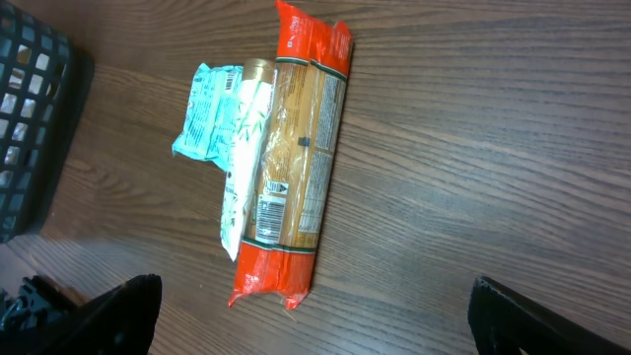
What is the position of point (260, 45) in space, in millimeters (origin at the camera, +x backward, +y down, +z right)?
(-401, -164, -65)

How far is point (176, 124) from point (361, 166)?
27.0 cm

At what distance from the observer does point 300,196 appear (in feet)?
1.016

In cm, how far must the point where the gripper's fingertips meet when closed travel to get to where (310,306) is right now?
26.1

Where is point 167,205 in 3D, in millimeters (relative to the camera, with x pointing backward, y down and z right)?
(-433, 40, -197)

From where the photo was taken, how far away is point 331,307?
326 millimetres

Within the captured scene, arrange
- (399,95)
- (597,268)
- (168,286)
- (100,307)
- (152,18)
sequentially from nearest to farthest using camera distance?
(100,307), (597,268), (399,95), (168,286), (152,18)

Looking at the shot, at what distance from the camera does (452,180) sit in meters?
0.295

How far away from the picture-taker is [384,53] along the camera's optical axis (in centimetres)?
33.5

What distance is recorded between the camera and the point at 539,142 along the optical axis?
270 mm

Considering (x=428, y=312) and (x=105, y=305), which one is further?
(x=428, y=312)

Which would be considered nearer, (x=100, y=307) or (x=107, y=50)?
(x=100, y=307)

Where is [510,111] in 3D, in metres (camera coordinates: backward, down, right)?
(-0.282, -0.057, 0.175)

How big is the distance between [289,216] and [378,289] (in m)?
0.111

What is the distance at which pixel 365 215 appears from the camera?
32.3cm

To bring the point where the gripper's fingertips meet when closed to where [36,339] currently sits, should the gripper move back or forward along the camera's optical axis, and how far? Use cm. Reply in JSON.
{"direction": "back", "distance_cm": 3.6}

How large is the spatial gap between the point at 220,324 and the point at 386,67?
346mm

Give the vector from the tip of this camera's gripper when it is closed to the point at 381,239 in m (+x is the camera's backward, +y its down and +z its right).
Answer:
(-0.219, 0.027, 0.067)

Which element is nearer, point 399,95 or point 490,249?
point 490,249

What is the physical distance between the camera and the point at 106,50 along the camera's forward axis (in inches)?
20.84

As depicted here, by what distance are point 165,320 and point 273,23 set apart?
1.326 feet

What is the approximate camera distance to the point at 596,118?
257mm

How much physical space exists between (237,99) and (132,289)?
291 mm

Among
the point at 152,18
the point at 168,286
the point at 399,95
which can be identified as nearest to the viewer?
the point at 399,95

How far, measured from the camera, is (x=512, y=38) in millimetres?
288

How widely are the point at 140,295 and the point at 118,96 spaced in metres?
0.516

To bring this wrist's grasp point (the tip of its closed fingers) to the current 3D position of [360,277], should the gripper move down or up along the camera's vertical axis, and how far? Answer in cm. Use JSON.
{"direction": "down", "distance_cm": 6.6}
